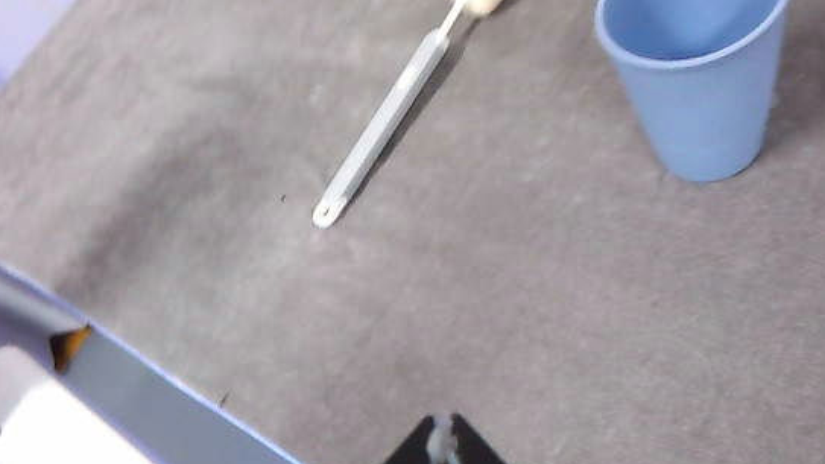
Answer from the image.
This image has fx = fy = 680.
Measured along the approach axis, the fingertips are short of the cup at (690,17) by 26.6 cm.
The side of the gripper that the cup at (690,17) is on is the right.
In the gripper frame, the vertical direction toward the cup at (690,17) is up.
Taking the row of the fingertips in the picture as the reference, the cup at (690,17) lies above it.
